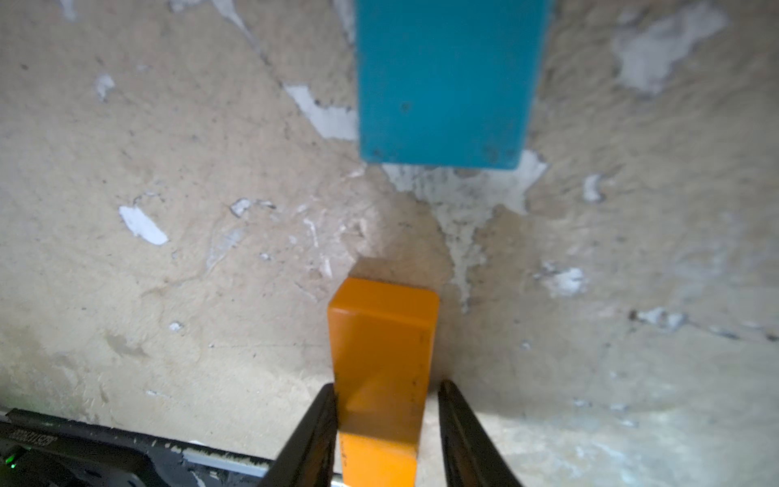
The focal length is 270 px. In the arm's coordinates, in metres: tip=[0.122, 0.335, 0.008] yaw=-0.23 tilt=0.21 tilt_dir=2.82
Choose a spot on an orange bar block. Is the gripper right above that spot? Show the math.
Orange bar block: at (382, 318)
Going straight down, the gripper lands at: (389, 398)
Gap right in the image ≈ 0.000 m
Gap up in the image ≈ 0.040 m
Image right, in the arm's axes = (cos(yaw), sin(yaw)) = (cos(-0.23), sin(-0.23)) = (0.974, -0.228)
Image up, in the arm's axes = (-sin(yaw), cos(yaw)) = (0.228, 0.974)
Move = gap right × image right + gap up × image up = 0.000 × (0.974, -0.228) + 0.040 × (0.228, 0.974) = (0.009, 0.039) m
New position = tip + move = (0.122, 0.335) + (0.009, 0.039) = (0.131, 0.374) m
Length of the move = √(0.009² + 0.039²) = 0.040 m
Lined up (within 0.02 m)? 0.040 ≥ 0.02, so no
